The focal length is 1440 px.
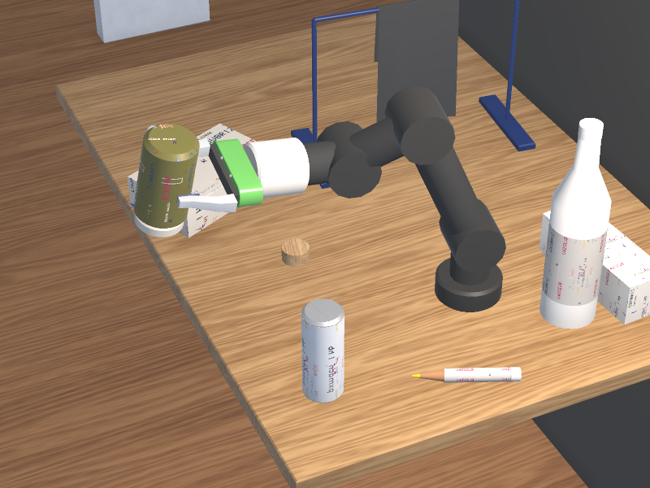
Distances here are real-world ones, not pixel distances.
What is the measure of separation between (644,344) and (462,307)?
24.7 centimetres

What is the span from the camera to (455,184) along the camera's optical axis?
6.088 ft

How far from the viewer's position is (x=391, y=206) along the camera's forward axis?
217.2cm

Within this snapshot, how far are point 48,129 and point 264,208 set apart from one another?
1507mm

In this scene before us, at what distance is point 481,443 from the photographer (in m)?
2.668

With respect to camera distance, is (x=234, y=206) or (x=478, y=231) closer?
(x=234, y=206)

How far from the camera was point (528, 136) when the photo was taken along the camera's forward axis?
2.307 m

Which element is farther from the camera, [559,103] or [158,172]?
[559,103]

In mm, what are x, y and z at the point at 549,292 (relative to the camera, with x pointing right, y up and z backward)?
(301, -65, -1928)

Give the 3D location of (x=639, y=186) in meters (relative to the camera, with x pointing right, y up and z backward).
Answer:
(0.475, 0.087, -2.174)

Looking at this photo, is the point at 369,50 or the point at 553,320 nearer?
the point at 553,320

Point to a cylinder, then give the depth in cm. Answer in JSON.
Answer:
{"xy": [295, 252], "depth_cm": 204.7}

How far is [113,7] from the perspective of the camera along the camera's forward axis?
3.831 metres

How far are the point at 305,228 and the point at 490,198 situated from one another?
291 millimetres

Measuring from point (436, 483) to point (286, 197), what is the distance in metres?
0.689

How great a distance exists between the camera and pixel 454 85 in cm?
225.6

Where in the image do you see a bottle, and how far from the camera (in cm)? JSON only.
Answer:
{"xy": [577, 236], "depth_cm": 185.2}

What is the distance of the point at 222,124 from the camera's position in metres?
2.256

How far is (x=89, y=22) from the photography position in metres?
3.979
